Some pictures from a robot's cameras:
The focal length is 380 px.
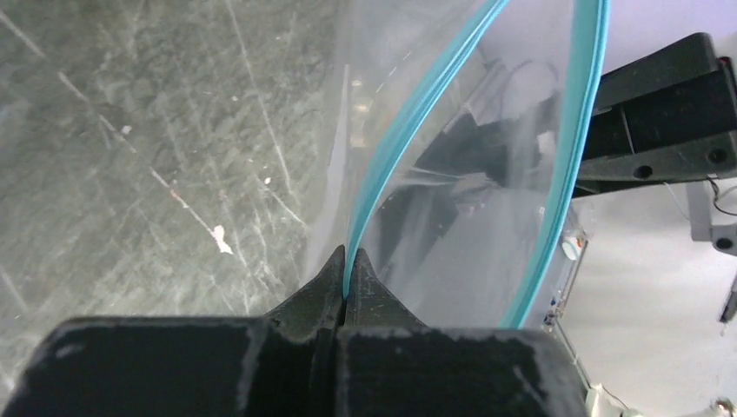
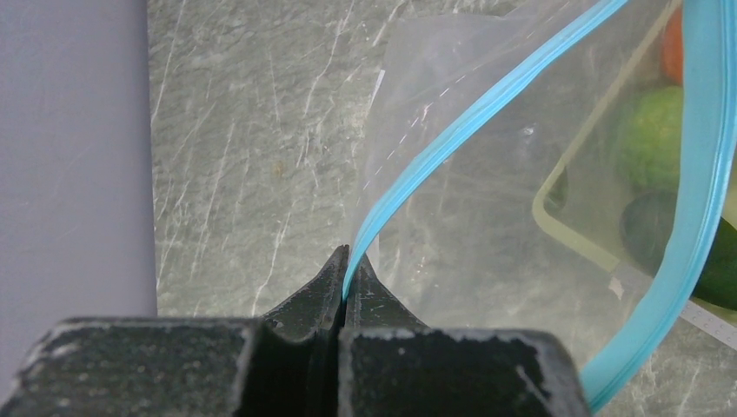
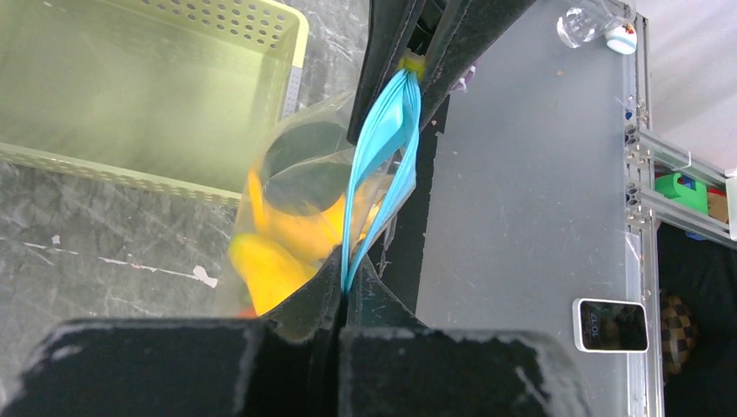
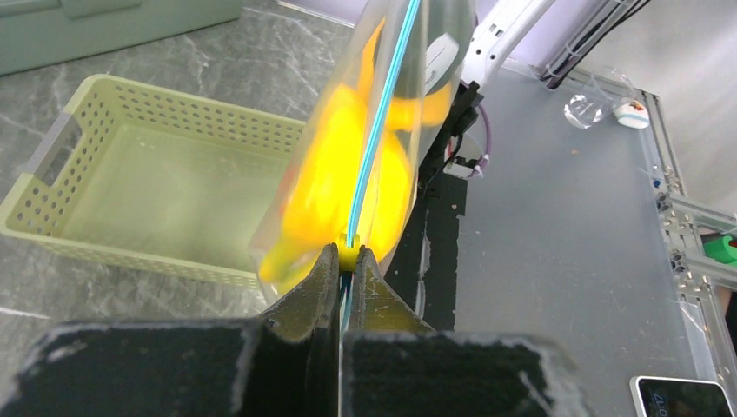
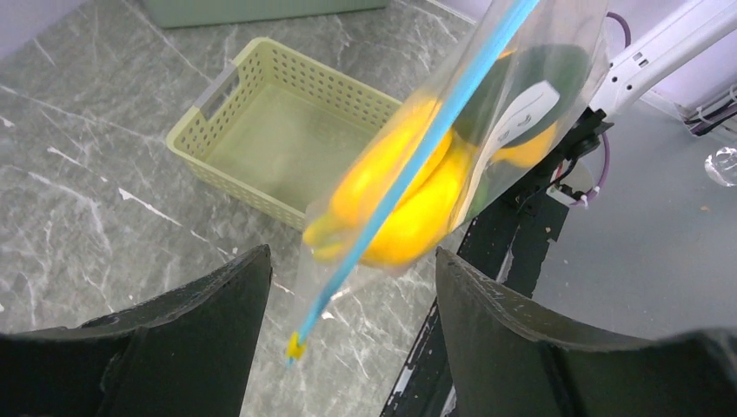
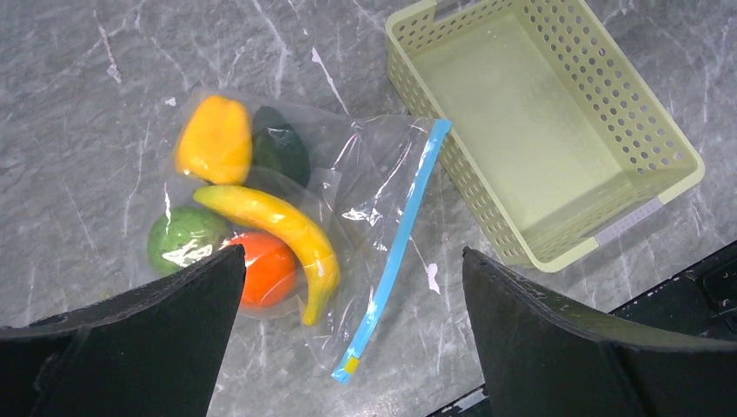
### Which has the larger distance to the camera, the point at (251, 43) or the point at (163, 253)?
point at (251, 43)

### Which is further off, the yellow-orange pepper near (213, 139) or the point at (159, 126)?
point at (159, 126)

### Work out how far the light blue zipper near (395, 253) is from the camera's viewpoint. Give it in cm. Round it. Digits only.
36

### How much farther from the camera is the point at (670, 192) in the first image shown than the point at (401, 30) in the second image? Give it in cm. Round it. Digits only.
57

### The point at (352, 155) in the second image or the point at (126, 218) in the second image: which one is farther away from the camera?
point at (126, 218) in the second image

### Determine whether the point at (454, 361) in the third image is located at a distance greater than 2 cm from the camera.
Yes.

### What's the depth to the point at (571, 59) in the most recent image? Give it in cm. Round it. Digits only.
44

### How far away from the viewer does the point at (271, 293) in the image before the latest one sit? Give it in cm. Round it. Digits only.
46

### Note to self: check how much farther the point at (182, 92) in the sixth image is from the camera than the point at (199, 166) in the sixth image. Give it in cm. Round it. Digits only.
9

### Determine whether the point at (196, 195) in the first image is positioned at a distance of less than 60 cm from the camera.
Yes.

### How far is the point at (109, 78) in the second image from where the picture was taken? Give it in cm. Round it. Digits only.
46

